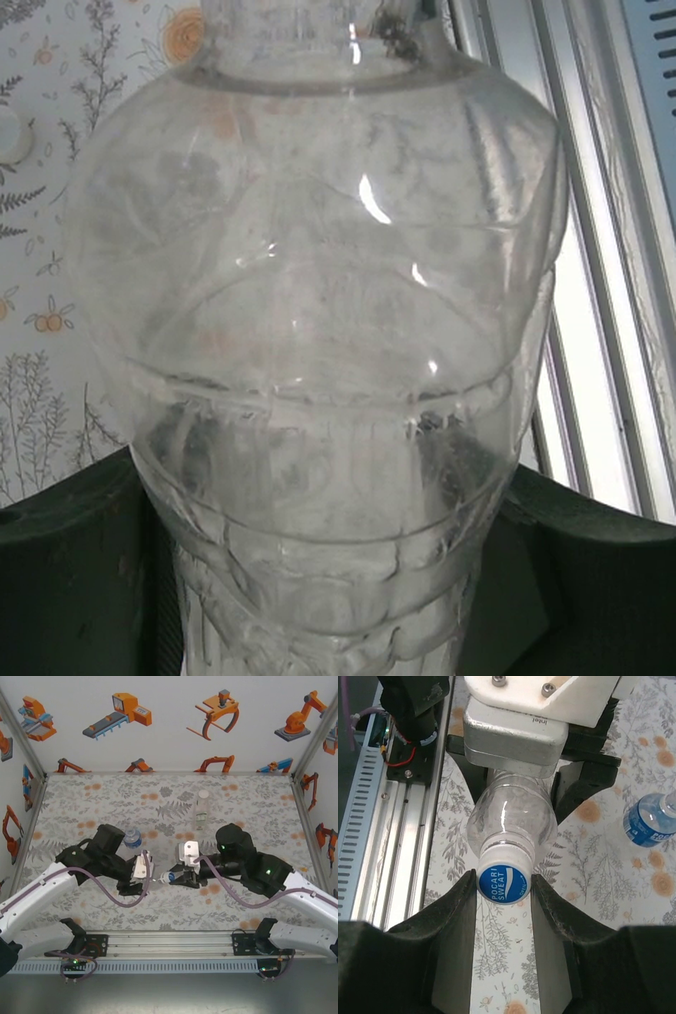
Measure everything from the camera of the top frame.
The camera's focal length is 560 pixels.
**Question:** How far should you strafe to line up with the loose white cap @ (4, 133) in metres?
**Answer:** Left 0.188 metres

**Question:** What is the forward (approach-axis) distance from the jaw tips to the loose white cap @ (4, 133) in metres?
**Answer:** 0.230 metres

